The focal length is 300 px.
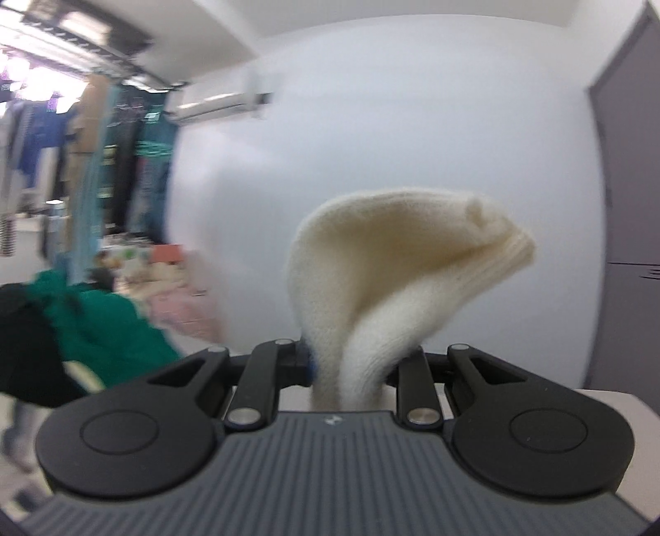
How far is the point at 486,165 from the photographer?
1.518m

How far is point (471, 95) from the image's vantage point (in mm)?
1505

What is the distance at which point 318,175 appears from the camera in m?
1.764

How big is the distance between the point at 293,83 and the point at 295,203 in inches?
33.23

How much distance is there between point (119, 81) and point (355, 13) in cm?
160.8

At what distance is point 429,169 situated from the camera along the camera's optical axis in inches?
63.08

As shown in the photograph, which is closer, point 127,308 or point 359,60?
point 127,308

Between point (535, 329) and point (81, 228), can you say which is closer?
point (81, 228)

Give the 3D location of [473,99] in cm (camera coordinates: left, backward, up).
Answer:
(-83.6, -150.6, 93.7)

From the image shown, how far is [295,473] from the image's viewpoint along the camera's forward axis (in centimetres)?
4.1

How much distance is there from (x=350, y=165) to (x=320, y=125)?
33.3cm

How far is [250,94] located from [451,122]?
1.277m

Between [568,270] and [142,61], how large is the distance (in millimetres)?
3199

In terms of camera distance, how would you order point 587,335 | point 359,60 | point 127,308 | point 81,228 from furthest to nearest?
point 359,60, point 587,335, point 81,228, point 127,308

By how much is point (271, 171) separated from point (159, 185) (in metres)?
0.727

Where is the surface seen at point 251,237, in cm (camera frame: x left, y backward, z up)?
(52.5, -188.1, 11.3)

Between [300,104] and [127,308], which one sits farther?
[300,104]

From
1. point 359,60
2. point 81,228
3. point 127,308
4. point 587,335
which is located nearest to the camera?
point 127,308

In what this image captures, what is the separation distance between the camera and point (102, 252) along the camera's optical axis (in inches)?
52.84

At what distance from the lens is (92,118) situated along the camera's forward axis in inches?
40.54

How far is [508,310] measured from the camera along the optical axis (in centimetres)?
147.1

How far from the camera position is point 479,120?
1.509 meters

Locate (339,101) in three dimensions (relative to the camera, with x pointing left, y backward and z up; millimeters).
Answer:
(-34, -1715, 961)
